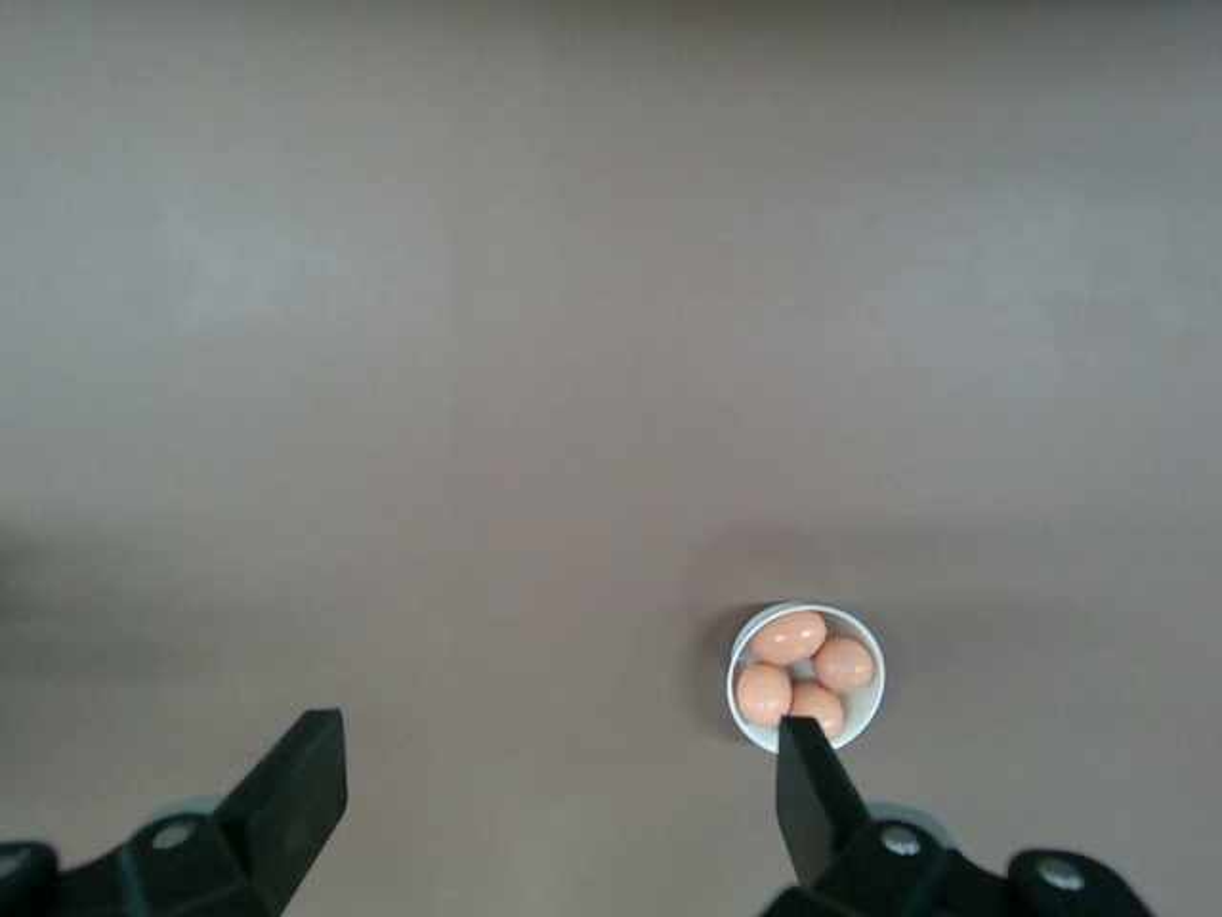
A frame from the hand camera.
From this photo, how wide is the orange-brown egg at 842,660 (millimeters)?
~43 millimeters

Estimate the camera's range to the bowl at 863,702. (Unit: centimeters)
~56.6 centimeters

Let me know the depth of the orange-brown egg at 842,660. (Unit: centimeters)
~55.4 centimeters

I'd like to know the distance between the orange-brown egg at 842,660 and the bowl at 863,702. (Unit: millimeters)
~43 millimeters

